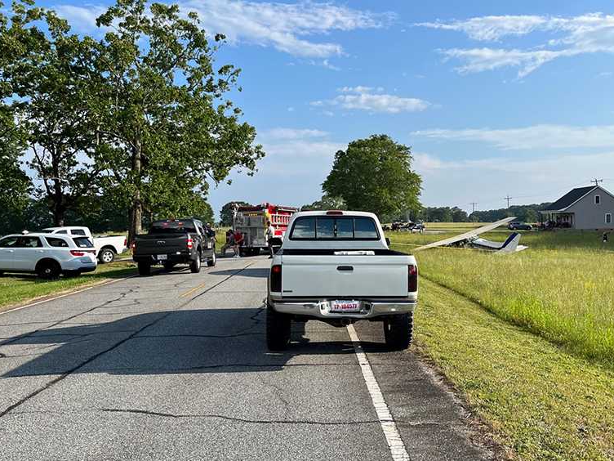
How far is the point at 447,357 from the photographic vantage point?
731 centimetres

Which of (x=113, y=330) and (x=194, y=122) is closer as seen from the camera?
(x=113, y=330)

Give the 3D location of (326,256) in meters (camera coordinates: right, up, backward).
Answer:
(0.25, -0.33, -7.29)

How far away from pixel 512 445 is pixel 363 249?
5.63 metres

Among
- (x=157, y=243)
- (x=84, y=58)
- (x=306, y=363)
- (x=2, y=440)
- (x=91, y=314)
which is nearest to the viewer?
(x=2, y=440)

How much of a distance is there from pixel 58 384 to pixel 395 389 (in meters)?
3.62

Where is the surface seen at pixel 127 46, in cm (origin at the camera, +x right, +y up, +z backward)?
(-1052, 1084, -3455)

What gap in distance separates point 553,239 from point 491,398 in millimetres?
46394

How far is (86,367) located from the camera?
281 inches

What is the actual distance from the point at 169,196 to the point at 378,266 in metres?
30.0

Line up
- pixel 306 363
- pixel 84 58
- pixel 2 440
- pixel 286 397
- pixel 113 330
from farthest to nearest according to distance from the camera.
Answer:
pixel 84 58, pixel 113 330, pixel 306 363, pixel 286 397, pixel 2 440

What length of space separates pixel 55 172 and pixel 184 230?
79.3ft

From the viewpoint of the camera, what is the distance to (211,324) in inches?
401

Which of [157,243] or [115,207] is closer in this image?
[157,243]

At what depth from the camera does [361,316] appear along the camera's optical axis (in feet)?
23.8

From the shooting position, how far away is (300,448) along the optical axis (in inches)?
172

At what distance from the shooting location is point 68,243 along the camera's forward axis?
21020mm

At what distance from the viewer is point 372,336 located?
30.0 ft

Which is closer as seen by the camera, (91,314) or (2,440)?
(2,440)

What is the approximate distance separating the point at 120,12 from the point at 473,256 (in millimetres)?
25273

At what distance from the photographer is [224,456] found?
4231mm

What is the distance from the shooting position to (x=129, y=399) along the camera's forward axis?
18.8 ft

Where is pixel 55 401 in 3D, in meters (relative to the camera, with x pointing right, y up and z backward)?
(-2.43, -1.65, -5.71)
